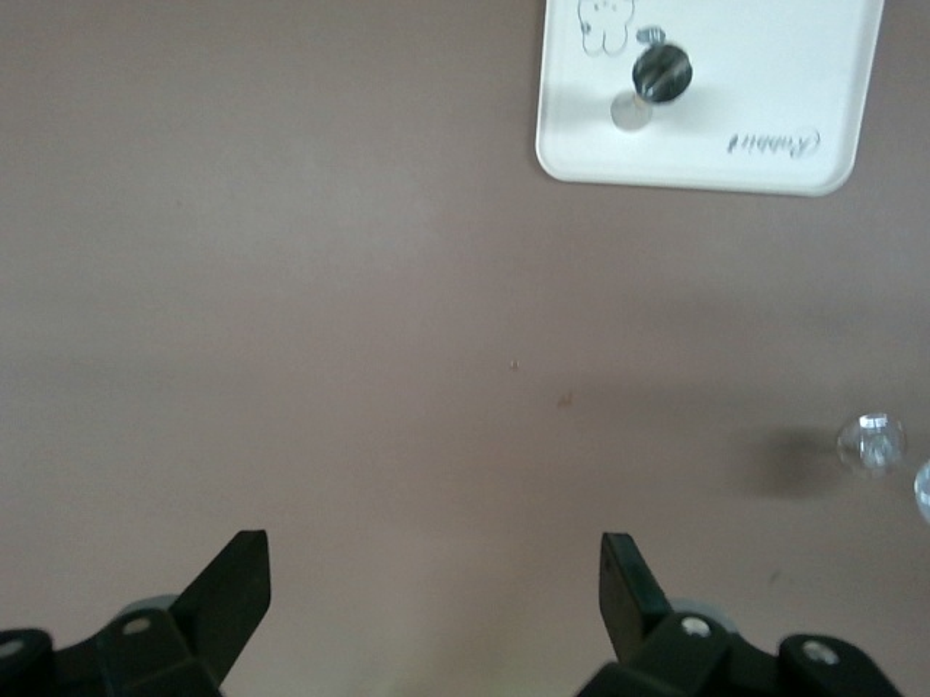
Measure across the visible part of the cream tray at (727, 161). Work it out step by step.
Actual span ≈ 31.2 cm
Opposite edges: (539, 79), (865, 99)
Span in the image = √((865 - 539)² + (99 - 79)²) = 327 px
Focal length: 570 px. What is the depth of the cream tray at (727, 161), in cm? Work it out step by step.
Depth = focal length · actual span / span in the image = 570 · 31.2 / 327 = 54.4 cm
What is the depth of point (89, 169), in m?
0.609
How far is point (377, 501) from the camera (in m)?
0.654
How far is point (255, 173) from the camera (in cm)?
59.6
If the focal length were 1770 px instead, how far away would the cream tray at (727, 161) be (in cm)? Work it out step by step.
Depth = focal length · actual span / span in the image = 1770 · 31.2 / 327 = 168.9 cm
